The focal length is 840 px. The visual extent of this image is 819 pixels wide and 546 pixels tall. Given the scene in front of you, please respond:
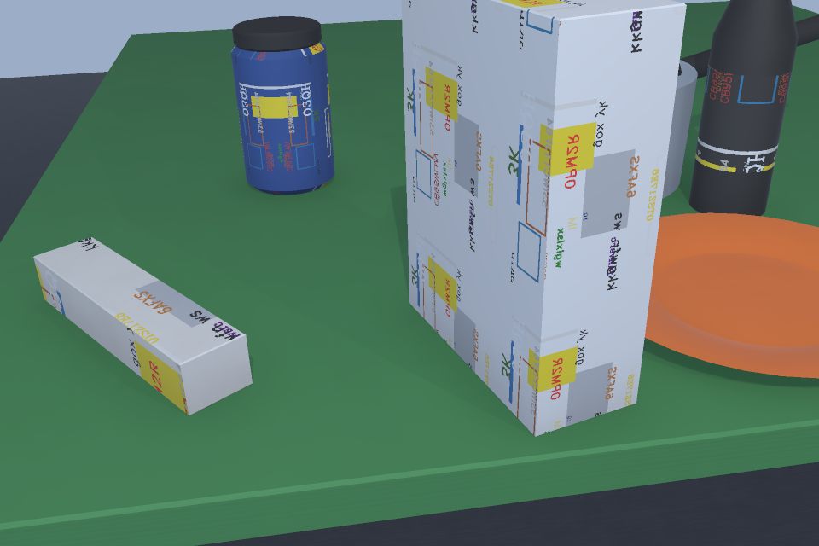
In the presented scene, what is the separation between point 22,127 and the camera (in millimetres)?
3929

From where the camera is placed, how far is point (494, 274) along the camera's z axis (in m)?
0.437

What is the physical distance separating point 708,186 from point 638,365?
27.6 cm

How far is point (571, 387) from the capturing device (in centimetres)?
43.0

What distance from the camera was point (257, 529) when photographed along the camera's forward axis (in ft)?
1.355

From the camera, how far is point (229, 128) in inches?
35.69

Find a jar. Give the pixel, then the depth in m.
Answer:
[283,104], 0.691 m

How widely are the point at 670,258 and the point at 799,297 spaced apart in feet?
0.292

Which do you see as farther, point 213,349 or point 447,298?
point 447,298

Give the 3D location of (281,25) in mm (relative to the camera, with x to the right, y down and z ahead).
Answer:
(-106, -206, 697)

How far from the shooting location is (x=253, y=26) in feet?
2.285

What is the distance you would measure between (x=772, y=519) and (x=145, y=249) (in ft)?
4.623

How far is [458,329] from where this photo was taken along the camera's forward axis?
49.5 centimetres

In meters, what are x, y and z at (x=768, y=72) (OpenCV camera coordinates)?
(0.262, -0.146, 0.611)

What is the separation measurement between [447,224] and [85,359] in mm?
235

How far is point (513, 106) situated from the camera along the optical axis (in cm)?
38.3

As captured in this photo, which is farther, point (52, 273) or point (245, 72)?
point (245, 72)
